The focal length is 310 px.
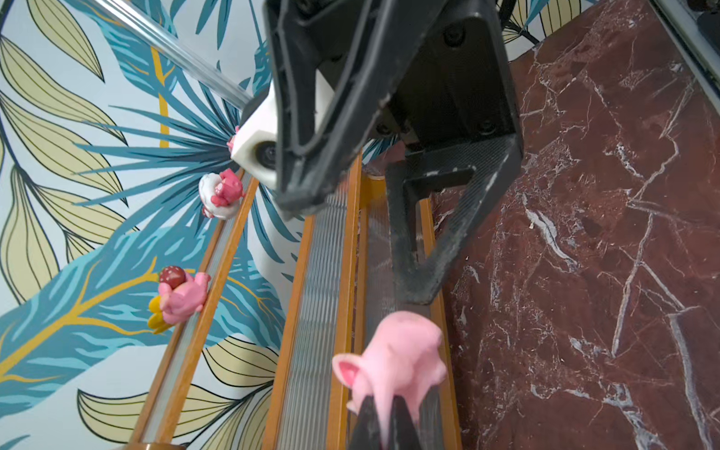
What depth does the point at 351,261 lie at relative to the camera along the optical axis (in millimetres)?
402

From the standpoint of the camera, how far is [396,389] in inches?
3.41

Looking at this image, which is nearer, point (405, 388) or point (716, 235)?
point (405, 388)

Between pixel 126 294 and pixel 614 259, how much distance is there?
715 millimetres

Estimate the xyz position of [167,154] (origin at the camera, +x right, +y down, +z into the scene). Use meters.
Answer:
(-0.395, -0.137, 0.671)

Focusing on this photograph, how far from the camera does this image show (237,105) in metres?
0.810

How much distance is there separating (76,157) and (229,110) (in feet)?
1.060

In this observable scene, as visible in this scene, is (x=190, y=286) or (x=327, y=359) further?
(x=327, y=359)

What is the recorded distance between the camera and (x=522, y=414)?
0.310 m

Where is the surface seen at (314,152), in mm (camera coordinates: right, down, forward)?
(-11, -16, 75)

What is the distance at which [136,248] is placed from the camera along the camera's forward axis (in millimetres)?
582

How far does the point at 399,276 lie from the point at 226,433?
0.608 m

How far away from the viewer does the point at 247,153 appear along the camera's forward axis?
172mm

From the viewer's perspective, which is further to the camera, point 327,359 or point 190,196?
point 190,196

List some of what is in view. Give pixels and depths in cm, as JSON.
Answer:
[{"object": "plain pink piglet", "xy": [395, 360], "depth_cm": 9.1}]

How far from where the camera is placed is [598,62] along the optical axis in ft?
1.410

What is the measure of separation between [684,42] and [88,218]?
91.2 cm

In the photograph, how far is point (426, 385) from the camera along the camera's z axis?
99 millimetres
